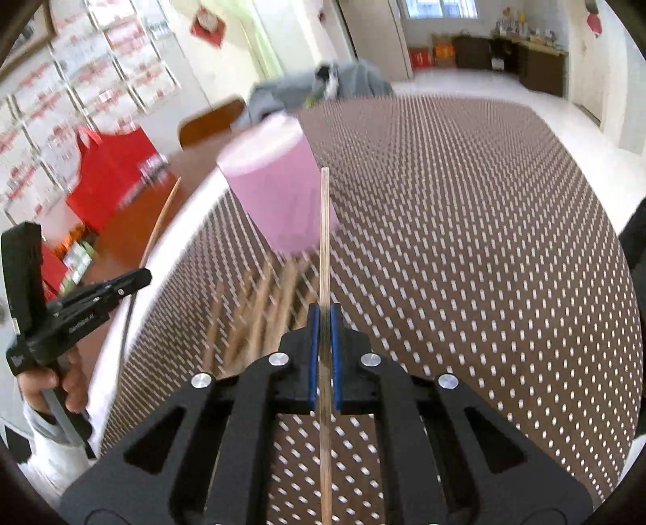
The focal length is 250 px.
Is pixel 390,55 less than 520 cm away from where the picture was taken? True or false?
True.
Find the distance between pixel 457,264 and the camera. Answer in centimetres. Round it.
19 cm.
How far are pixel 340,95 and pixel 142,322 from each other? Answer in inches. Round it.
26 in.
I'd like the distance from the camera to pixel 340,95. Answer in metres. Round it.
0.58 m.
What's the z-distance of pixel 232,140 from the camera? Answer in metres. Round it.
0.60 m.
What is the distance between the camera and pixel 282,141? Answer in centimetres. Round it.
18 cm.
